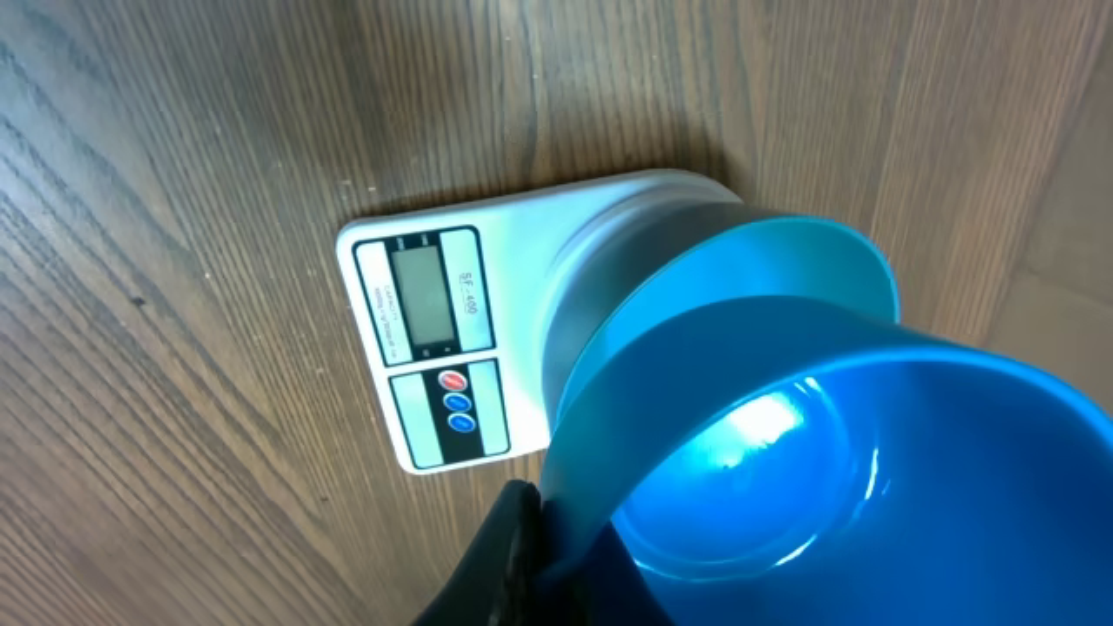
**Width of the display please.**
About 20 mm across.

**closest to cam between the round button at (461, 423) and the display?**
The display sits closer.

